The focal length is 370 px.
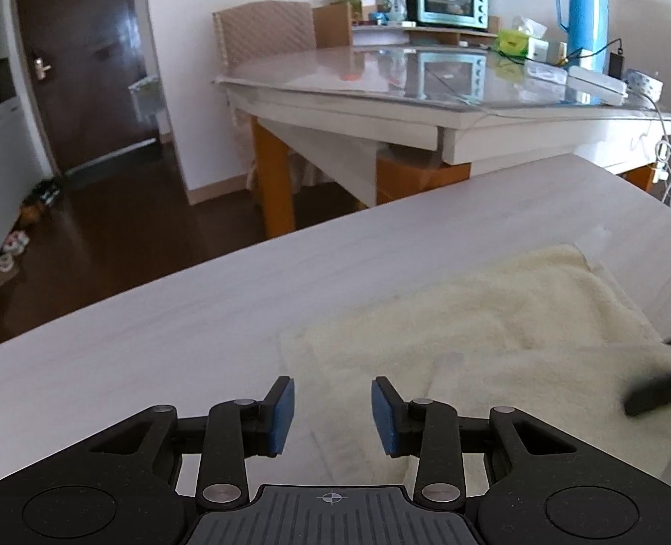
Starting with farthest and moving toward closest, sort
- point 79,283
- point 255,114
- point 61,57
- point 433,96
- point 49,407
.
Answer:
point 61,57 > point 79,283 > point 255,114 > point 433,96 > point 49,407

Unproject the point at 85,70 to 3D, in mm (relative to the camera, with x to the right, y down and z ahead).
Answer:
(-1972, -1654, 2153)

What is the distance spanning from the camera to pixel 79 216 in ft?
6.114

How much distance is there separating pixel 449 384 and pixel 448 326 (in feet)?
0.149

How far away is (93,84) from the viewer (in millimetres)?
2246

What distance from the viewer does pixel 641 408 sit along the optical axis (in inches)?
6.20

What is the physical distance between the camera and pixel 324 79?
453 millimetres

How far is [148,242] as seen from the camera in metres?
1.542

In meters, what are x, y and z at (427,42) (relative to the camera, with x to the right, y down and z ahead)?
(0.463, -1.163, 1.577)

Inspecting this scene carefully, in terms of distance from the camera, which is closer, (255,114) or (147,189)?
(255,114)

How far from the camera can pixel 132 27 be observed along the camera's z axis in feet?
6.980

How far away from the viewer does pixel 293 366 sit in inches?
8.38

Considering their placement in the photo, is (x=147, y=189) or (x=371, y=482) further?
(x=147, y=189)

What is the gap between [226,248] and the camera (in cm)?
143.9

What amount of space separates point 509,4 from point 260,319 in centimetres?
192.6

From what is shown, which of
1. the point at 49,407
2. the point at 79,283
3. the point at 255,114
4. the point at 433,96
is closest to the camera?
the point at 49,407

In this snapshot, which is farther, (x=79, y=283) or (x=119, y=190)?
(x=119, y=190)

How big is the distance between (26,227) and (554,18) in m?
3.154

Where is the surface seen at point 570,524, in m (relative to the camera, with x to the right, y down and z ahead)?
(0.040, 0.041, 0.042)

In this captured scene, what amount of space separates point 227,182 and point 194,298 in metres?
1.646

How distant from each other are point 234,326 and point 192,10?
1613 mm

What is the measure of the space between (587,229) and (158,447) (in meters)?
0.396

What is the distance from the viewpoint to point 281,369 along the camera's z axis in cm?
21.2
